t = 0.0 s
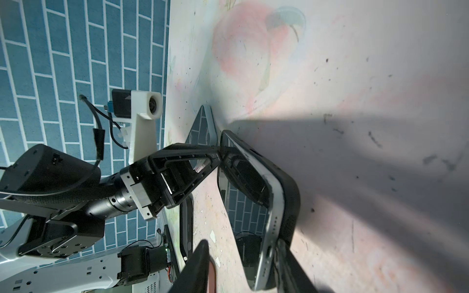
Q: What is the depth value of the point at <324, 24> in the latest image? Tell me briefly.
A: That's 11.4 centimeters.
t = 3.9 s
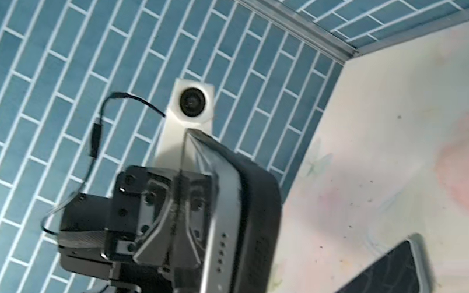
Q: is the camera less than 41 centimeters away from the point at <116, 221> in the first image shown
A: No
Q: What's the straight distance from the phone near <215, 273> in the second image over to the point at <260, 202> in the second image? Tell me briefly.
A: roughly 2.1 centimeters
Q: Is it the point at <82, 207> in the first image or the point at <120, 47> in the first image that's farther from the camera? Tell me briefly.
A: It would be the point at <120, 47> in the first image.
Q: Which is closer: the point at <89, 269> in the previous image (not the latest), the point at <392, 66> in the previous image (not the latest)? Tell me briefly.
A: The point at <392, 66> in the previous image (not the latest) is the nearer one.
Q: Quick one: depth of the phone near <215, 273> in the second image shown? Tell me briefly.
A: Approximately 10.2 centimeters.
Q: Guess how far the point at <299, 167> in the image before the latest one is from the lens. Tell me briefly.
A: Looks like 13.2 centimeters.
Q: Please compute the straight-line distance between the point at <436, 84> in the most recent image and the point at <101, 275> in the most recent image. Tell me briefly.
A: Approximately 45.6 centimeters.
